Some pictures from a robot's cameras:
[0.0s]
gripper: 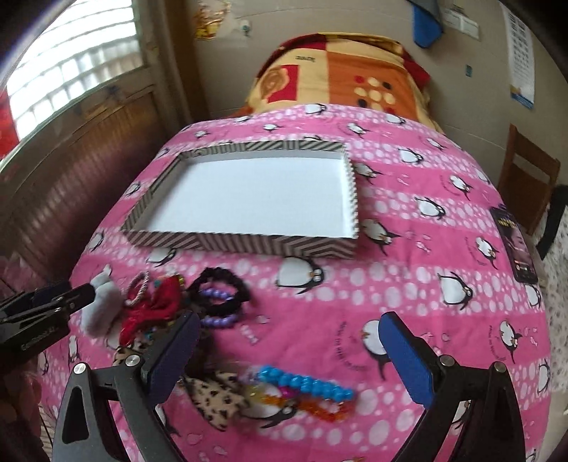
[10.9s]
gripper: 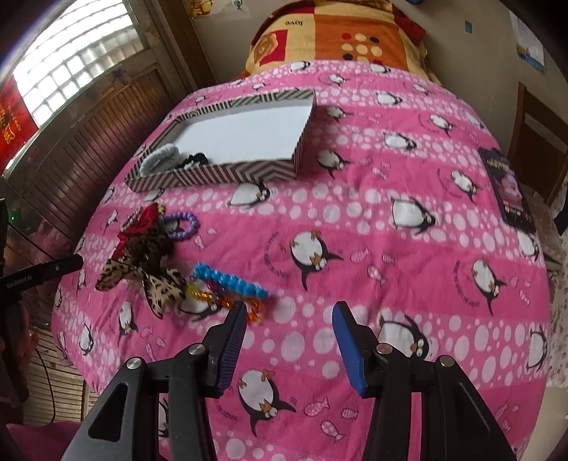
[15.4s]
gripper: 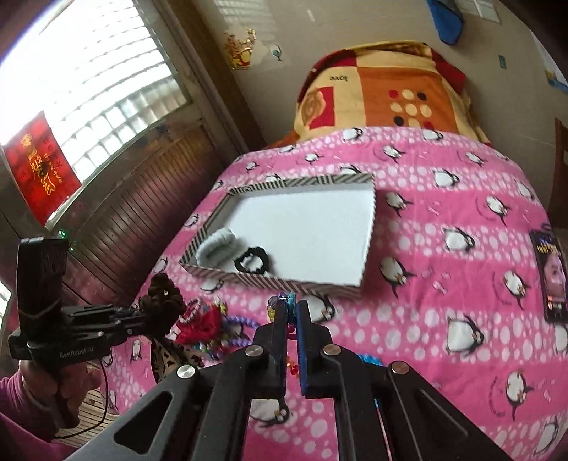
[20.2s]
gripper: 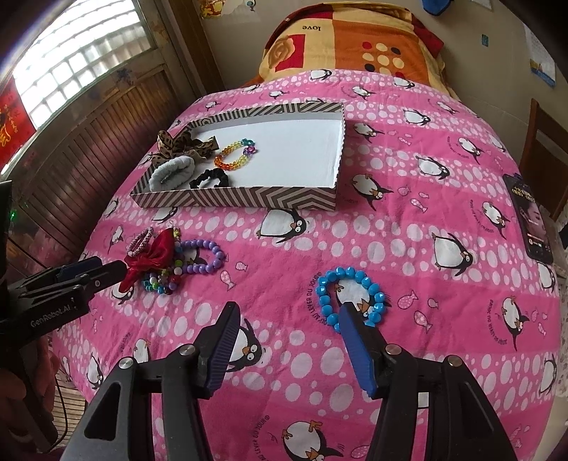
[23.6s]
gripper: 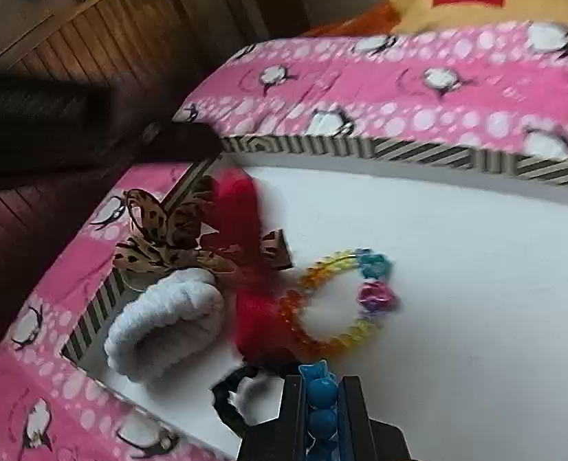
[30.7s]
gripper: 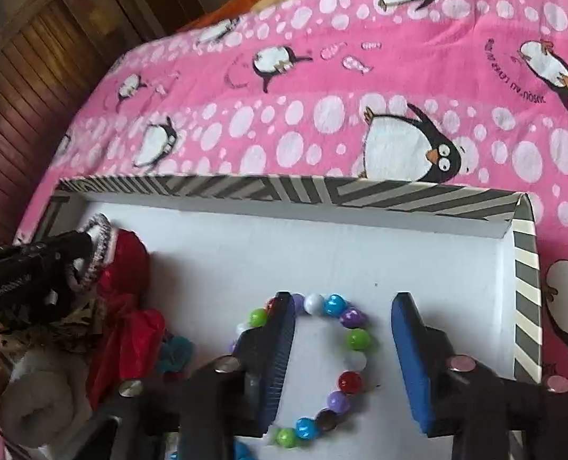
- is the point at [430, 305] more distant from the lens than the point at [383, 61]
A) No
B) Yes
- A
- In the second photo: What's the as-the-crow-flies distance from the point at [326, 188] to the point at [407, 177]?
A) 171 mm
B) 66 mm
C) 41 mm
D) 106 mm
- D
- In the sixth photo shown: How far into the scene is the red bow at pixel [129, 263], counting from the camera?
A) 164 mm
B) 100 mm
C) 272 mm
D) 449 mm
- A
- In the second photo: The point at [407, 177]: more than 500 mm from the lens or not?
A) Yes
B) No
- B
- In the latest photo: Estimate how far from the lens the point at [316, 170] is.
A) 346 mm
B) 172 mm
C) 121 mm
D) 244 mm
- B
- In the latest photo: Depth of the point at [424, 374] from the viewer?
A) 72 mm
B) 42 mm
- A
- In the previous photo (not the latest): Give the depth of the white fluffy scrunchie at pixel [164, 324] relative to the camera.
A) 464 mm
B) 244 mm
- B
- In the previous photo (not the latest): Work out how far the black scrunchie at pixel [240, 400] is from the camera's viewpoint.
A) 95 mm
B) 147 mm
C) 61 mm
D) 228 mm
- D
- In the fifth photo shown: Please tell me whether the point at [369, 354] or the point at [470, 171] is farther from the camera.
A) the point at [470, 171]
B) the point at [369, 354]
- A
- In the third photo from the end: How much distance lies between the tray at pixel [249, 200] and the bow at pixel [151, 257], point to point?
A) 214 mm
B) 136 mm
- B
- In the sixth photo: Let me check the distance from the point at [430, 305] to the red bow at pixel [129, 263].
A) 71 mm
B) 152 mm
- B
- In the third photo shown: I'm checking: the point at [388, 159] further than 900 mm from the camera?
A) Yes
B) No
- B
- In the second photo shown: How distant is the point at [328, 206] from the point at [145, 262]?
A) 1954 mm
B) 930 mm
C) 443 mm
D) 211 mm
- D
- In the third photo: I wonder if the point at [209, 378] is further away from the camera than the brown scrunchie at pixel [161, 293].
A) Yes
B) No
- B
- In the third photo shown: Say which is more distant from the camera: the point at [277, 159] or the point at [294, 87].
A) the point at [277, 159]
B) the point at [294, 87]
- B
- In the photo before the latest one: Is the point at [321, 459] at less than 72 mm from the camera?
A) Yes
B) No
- B
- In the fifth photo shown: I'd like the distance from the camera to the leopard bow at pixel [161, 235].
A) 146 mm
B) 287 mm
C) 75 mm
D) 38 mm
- B
